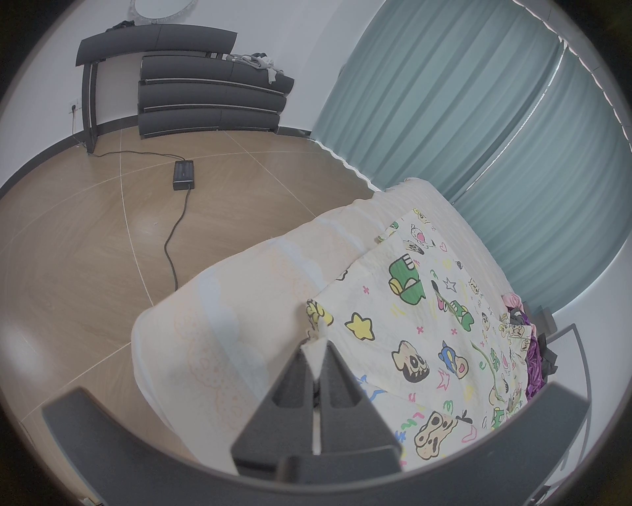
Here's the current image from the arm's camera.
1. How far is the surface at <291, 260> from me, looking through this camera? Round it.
~14 cm
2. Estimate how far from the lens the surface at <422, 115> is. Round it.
~106 cm
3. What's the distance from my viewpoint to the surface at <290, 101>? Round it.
~128 cm
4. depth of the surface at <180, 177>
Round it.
~60 cm
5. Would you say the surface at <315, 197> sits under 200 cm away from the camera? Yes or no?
yes
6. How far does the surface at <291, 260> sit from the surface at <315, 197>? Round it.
~96 cm
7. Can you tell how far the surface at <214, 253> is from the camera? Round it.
~55 cm
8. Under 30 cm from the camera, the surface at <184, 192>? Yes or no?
no
